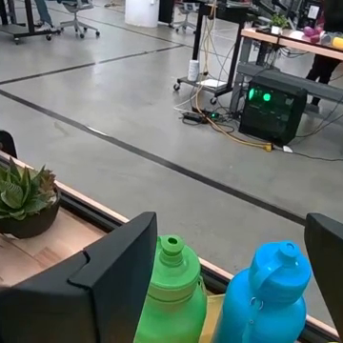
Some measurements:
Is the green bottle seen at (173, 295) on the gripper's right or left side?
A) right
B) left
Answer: B)
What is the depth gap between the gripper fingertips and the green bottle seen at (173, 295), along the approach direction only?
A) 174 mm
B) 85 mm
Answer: B)
